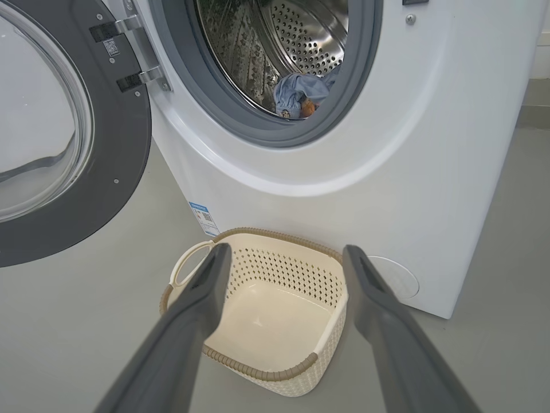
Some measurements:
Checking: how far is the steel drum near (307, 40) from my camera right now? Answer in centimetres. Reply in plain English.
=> The steel drum near (307, 40) is at a depth of 59.0 centimetres.
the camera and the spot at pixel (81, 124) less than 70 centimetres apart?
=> Yes.
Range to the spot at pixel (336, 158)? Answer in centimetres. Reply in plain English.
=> The estimated depth of the spot at pixel (336, 158) from the camera is 36.3 centimetres.
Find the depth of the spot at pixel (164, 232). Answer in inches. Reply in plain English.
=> From where the picture was taken, the spot at pixel (164, 232) is about 31.1 inches away.
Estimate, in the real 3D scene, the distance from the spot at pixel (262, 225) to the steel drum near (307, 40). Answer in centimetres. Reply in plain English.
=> The steel drum near (307, 40) lies at a distance from the spot at pixel (262, 225) of about 40.4 centimetres.
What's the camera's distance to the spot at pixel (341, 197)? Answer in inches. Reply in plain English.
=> From where the picture was taken, the spot at pixel (341, 197) is about 14.9 inches away.
